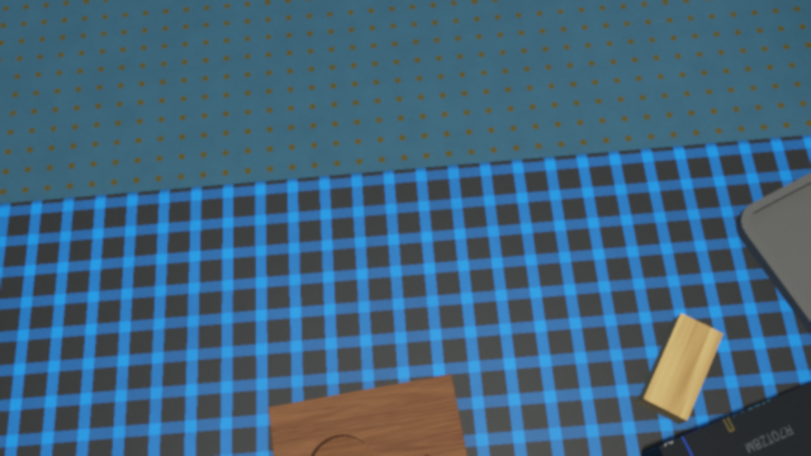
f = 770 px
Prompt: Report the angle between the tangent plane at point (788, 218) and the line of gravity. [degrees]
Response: 90

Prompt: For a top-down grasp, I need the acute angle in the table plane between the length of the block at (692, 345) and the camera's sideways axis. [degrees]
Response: 61

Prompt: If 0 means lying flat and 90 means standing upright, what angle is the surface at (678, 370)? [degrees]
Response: 0

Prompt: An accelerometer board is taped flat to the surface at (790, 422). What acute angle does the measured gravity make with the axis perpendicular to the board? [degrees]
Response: 13

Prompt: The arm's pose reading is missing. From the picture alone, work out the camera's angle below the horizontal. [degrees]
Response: 69

